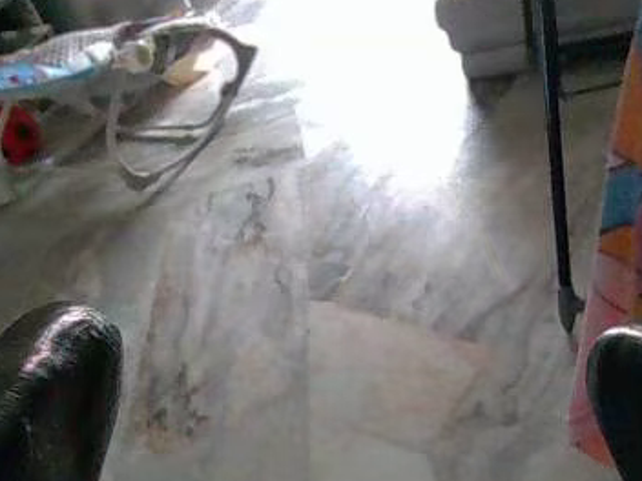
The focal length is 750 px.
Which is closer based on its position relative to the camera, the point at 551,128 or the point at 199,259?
the point at 551,128

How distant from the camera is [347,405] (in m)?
1.006

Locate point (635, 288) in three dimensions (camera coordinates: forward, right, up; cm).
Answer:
(38.0, 16.3, -2.5)

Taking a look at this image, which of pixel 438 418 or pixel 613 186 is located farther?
pixel 438 418

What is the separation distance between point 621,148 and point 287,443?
2.378 ft

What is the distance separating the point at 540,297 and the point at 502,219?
20.7 centimetres

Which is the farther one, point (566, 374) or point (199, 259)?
point (199, 259)

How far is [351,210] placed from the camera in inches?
54.22

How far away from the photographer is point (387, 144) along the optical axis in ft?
5.003

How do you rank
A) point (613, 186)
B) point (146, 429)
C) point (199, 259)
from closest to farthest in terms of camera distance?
point (613, 186), point (146, 429), point (199, 259)

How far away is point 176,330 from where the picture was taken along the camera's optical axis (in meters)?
1.240

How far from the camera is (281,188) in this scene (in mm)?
1509

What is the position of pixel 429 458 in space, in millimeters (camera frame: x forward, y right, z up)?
(906, 136, -274)

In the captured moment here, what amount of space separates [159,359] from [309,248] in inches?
12.92

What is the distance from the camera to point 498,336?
3.389 feet

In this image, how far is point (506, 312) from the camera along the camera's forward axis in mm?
1064

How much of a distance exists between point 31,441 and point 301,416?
972mm

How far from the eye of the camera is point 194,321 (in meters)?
1.245

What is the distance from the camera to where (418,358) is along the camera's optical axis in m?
1.042

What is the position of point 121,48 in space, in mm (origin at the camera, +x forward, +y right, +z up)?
(1629, -432, 414)

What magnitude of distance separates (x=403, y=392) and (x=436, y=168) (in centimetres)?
54.6

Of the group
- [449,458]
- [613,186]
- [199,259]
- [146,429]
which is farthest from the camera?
[199,259]

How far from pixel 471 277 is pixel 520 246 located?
0.099 meters
